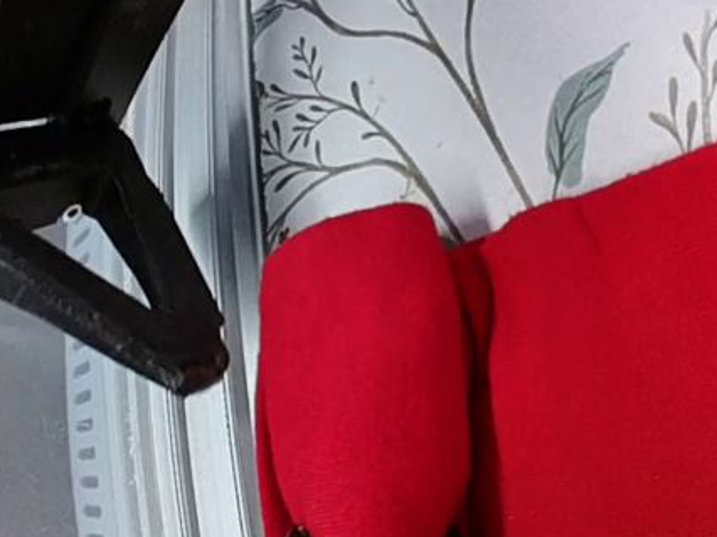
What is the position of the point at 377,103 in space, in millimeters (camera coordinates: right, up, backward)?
(4, 38, -128)

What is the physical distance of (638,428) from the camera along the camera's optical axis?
0.076 metres

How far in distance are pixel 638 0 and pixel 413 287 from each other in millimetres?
68

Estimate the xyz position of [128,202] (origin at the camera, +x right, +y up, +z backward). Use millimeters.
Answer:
(-52, 15, -123)

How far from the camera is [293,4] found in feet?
0.512

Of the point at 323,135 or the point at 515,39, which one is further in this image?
the point at 323,135

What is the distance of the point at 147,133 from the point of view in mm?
201

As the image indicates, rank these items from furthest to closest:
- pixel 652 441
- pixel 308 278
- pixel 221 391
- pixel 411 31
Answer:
pixel 221 391 > pixel 411 31 > pixel 308 278 > pixel 652 441

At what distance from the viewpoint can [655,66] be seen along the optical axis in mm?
87

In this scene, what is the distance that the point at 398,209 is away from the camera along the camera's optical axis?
9.6 cm

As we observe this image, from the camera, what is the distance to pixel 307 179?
140mm

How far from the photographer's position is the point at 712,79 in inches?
3.15

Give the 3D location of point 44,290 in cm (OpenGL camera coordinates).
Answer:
(-5.7, -0.4, -9.3)

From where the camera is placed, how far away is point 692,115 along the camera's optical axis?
0.082 metres

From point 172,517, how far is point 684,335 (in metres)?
0.147

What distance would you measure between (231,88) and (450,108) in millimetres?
83

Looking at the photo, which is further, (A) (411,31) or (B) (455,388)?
(A) (411,31)

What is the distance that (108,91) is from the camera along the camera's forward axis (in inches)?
5.04

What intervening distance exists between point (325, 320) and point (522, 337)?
1.27 inches

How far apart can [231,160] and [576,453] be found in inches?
4.83

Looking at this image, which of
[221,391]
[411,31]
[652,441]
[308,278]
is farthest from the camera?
[221,391]

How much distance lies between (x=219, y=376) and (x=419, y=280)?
0.149 feet

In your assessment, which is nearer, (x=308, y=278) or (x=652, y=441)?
(x=652, y=441)
